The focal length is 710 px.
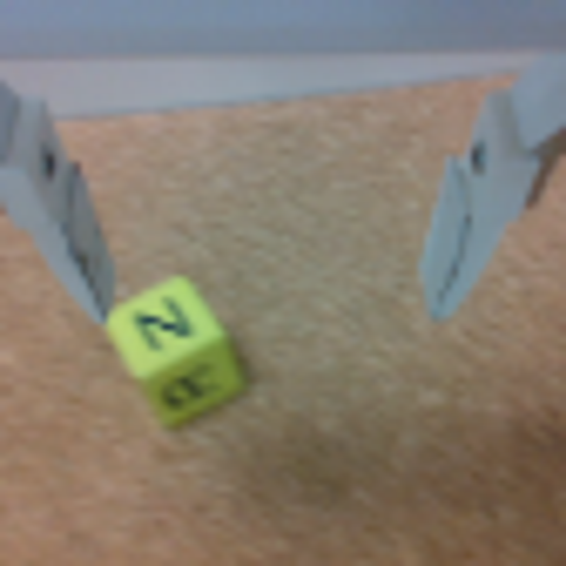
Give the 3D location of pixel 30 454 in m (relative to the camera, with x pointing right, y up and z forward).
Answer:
(-0.102, -0.067, 0.282)

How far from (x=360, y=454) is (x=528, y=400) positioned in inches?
2.69

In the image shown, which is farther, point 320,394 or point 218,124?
point 218,124

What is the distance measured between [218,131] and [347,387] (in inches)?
6.65

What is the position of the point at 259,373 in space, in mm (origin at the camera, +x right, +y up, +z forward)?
(-13, -37, 293)

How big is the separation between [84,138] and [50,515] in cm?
20.9

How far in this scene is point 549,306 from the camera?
0.298 meters

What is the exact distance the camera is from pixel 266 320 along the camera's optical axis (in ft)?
1.007

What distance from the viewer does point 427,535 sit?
0.248 meters

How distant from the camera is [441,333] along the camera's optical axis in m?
0.295

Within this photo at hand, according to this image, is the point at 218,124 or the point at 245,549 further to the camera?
the point at 218,124

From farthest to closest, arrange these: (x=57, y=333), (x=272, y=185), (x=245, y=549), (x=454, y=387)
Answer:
(x=272, y=185) → (x=57, y=333) → (x=454, y=387) → (x=245, y=549)

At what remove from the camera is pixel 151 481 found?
27.1 cm

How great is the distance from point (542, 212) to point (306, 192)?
0.110m

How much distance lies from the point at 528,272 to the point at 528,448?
81mm

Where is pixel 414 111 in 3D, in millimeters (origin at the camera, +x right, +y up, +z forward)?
(65, 91, 374)

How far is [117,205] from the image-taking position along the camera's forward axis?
0.357 metres

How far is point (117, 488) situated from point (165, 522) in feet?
0.078

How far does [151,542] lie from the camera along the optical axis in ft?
0.843

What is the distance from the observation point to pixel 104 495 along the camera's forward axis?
0.269 meters

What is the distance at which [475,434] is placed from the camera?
0.268 metres

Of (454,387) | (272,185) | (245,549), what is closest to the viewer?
(245,549)

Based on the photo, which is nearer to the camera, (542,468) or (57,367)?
(542,468)
